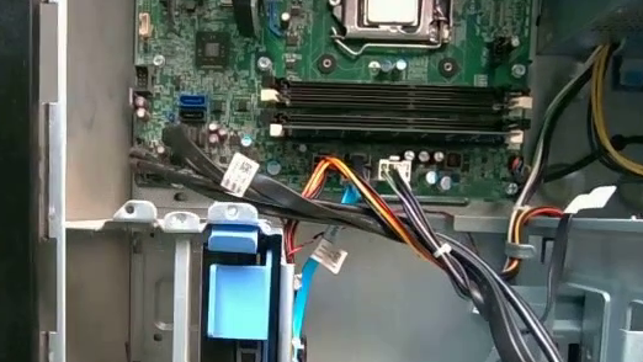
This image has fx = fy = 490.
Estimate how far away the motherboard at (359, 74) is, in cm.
30.2
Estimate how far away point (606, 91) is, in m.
0.308
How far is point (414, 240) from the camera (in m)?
0.253
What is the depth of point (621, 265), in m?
0.212
